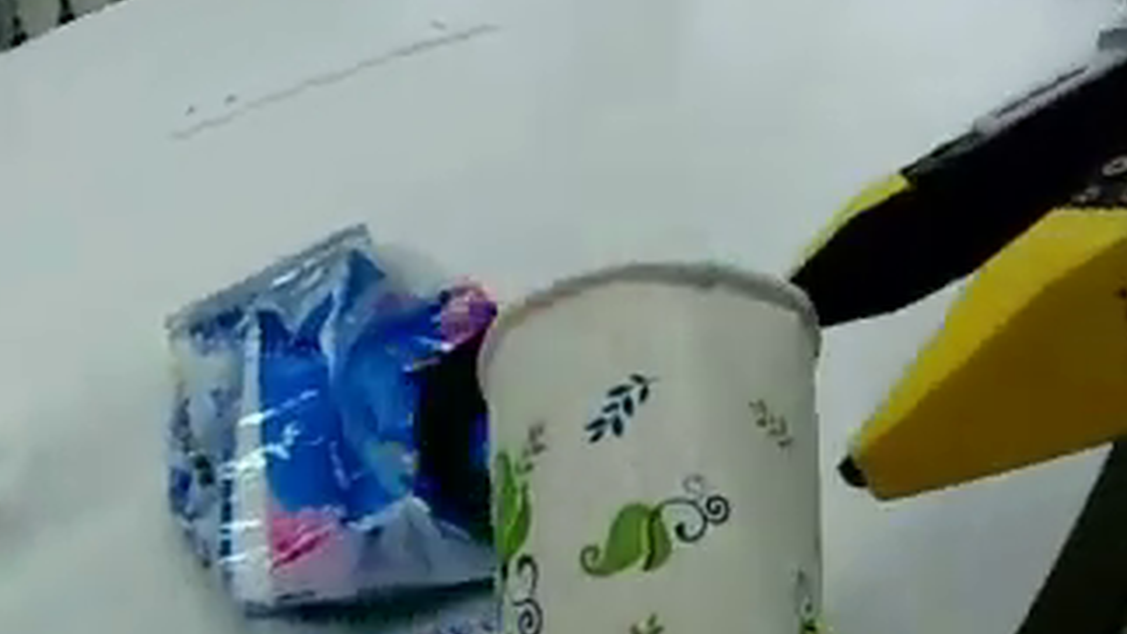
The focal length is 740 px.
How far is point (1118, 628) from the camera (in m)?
1.070
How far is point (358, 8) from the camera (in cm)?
62.6
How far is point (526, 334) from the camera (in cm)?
12.0
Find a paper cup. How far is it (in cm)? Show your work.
Pixel: (649, 387)
Edges: (493, 524), (815, 519)
Apparent size = √((815 − 493)² + (524 − 519)²) = 322 px
True size ≈ 5.1 cm
Depth = focal length × true size / apparent size = 740 × 5.1 / 322 = 11.7 cm
